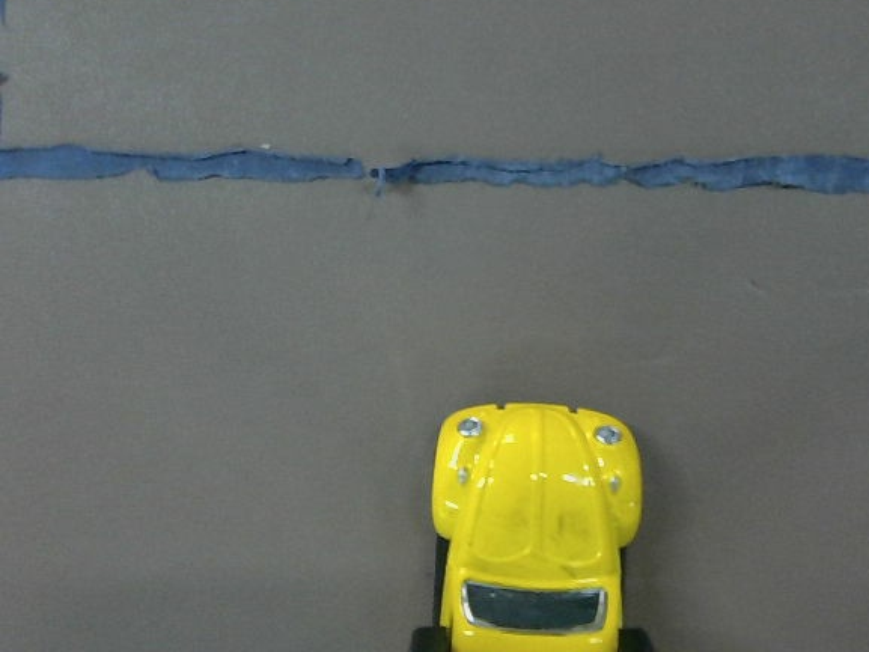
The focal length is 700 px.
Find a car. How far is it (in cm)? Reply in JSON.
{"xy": [536, 482], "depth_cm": 14.5}
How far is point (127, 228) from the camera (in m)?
0.186
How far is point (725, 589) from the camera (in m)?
0.173
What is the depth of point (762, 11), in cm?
17.7
